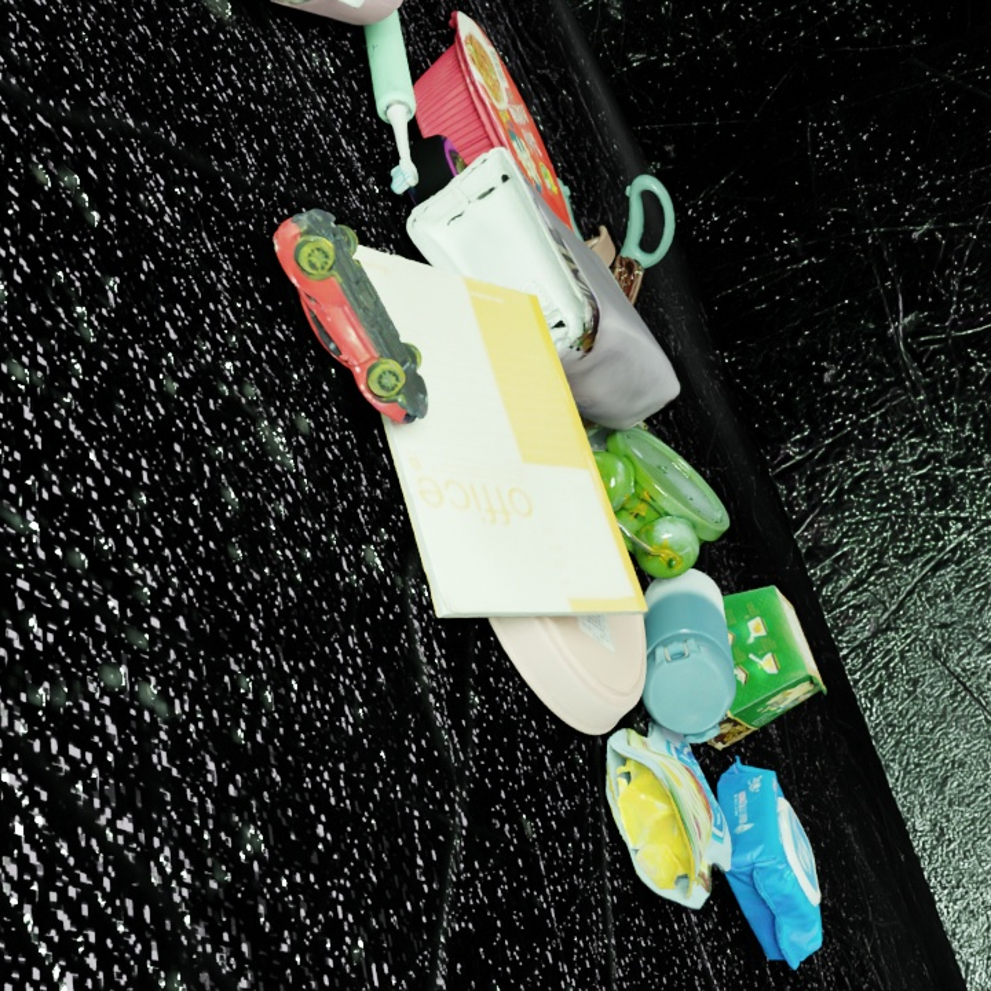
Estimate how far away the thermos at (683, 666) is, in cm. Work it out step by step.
Edges: (695, 570), (690, 741)
Actual span parallel to the image plane ≈ 12.0 cm
Span in the image = √((695 − 690)² + (741 − 570)²) = 171 px
Focal length ≈ 1260 px
Distance = focal length × actual span / span in the image = 1260 × 12.0 / 171 = 88.4 cm
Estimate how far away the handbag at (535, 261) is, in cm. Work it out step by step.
Edges: (448, 182), (651, 416)
Actual span parallel to the image plane ≈ 20.9 cm
Span in the image = √((651 − 448)² + (416 − 182)²) = 310 px
Distance = focal length × actual span / span in the image = 1260 × 20.9 / 310 = 84.9 cm
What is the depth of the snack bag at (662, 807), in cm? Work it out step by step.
Edges: (623, 728), (699, 909)
Actual span parallel to the image plane ≈ 12.2 cm
Span in the image = √((699 − 623)² + (909 − 728)²) = 196 px
Distance = focal length × actual span / span in the image = 1260 × 12.2 / 196 = 78.4 cm
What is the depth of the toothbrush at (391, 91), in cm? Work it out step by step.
Edges: (380, 20), (411, 189)
Actual span parallel to the image plane ≈ 11.6 cm
Span in the image = √((411 − 380)² + (189 − 20)²) = 172 px
Distance = focal length × actual span / span in the image = 1260 × 11.6 / 172 = 85.0 cm
